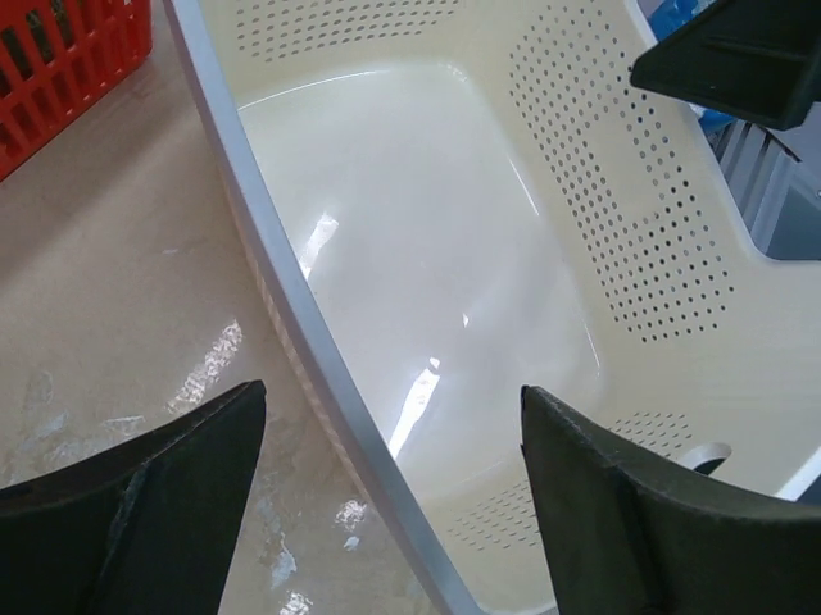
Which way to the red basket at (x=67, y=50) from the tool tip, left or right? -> left
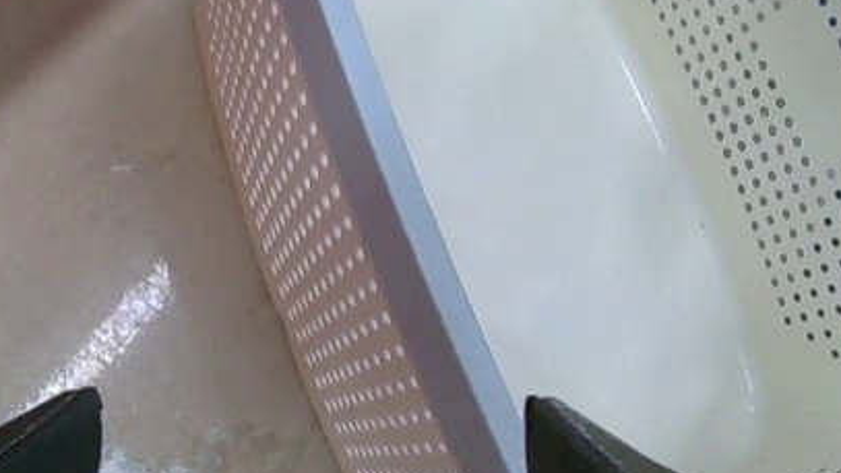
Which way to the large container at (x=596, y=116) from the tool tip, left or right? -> right
